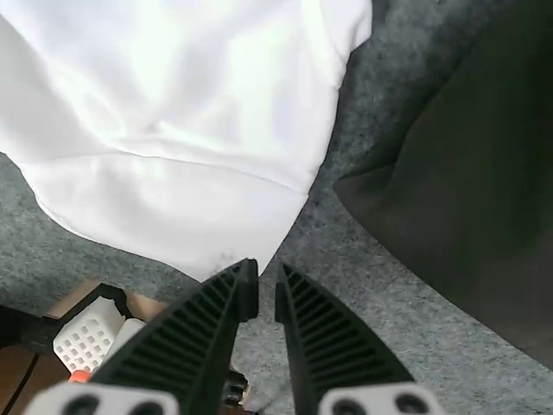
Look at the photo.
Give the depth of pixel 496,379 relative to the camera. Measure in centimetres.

25.5 centimeters

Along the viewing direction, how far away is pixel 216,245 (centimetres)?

21.5 centimeters

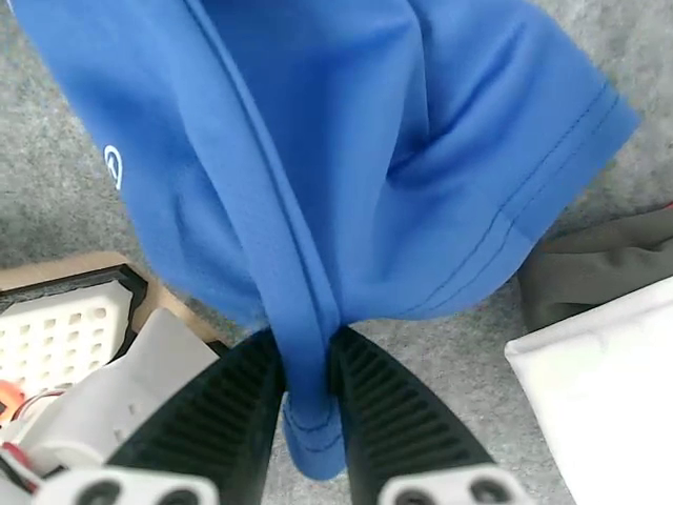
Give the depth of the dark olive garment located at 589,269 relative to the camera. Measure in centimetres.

18.9 centimeters

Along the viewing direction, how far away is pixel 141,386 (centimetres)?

14.5 centimeters

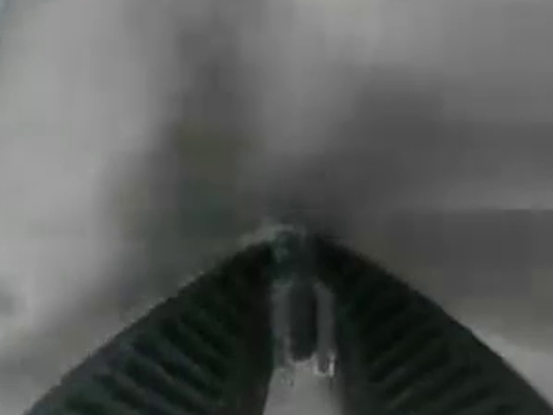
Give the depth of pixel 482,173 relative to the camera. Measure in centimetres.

10.9 centimeters

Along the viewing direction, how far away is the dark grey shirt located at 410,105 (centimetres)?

10.3 centimeters

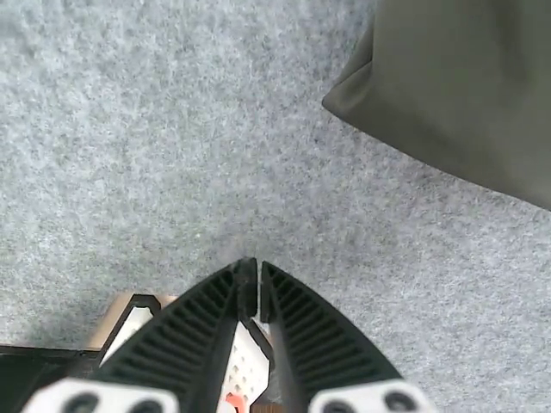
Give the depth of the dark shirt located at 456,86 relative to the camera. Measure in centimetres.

14.8 centimeters

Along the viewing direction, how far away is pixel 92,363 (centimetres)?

26.9 centimeters

